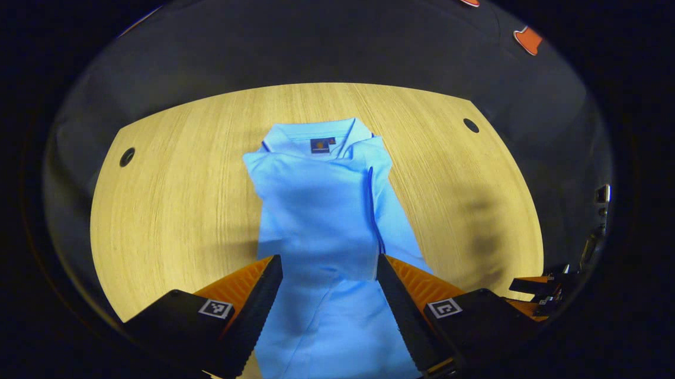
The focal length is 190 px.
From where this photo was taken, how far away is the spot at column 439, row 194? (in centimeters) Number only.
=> 29.1
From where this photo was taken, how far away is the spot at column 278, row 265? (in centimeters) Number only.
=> 14.2
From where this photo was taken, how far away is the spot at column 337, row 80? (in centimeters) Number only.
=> 39.3
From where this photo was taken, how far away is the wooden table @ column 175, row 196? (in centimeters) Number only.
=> 23.0
